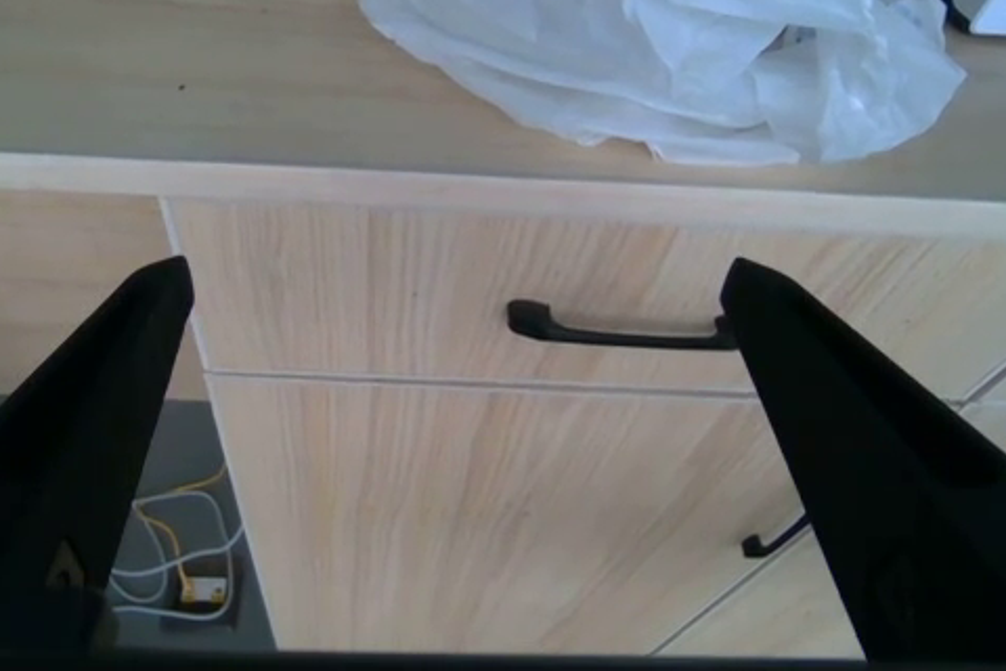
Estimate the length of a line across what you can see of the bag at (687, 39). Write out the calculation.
True span ≈ 24.9 cm
Edge pixels: (390, 39), (942, 39)
Span in the image = 942 - 390 = 552 px
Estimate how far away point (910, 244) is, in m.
0.32
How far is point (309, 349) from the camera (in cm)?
38.7
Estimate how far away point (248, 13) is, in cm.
36.5
